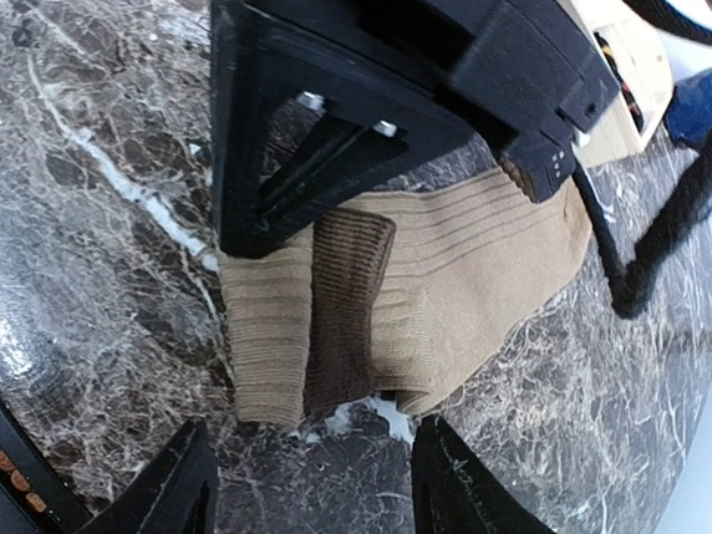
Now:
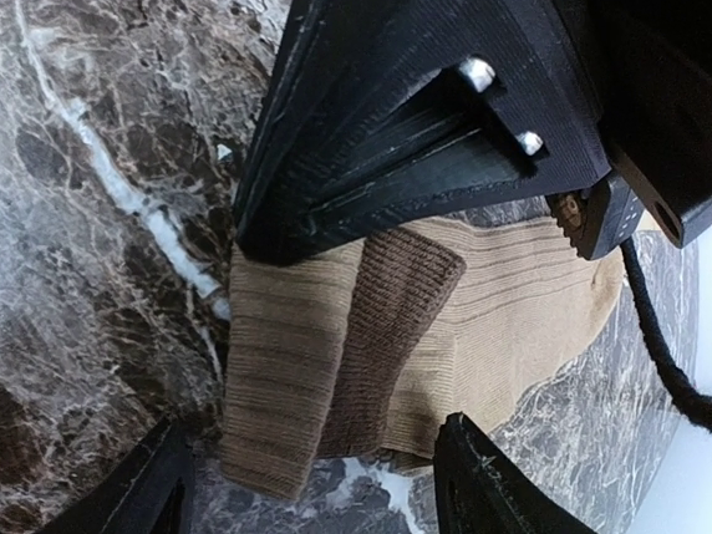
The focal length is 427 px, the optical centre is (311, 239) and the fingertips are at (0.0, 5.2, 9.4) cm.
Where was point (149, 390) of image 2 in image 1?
[162, 330]
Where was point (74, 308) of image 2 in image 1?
[99, 273]
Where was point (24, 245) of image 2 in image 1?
[59, 233]
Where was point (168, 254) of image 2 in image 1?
[164, 226]
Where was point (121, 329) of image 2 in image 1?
[135, 285]
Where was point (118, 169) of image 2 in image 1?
[121, 172]
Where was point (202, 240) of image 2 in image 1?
[187, 214]
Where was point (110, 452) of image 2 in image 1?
[135, 385]
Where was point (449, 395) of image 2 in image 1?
[427, 336]
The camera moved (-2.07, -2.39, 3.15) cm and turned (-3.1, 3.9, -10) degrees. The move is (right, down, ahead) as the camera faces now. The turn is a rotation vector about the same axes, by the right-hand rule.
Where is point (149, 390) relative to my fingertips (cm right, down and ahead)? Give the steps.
Same point in image 1: (162, 330)
Lens distortion: too large to triangulate
Depth by eye ≈ 9.4 cm
Right of the camera ≈ -3.9 cm
Down from the camera ≈ 3.7 cm
Offset = (right, down, depth) - fingertips = (-3.9, 3.7, 9.4) - (0.0, 5.2, 9.4) = (-3.9, -1.5, 0.0) cm
If I closed now, would that point be between the fingertips? maybe
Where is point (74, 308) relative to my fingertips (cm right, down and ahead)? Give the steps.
Same point in image 1: (99, 273)
Lens distortion: too large to triangulate
Depth by eye ≈ 8.6 cm
Right of the camera ≈ -5.4 cm
Down from the camera ≈ 1.6 cm
Offset = (right, down, depth) - fingertips = (-5.4, 1.6, 8.6) - (0.0, 5.2, 9.4) = (-5.4, -3.6, -0.8) cm
If I closed now, would that point be between the fingertips? no
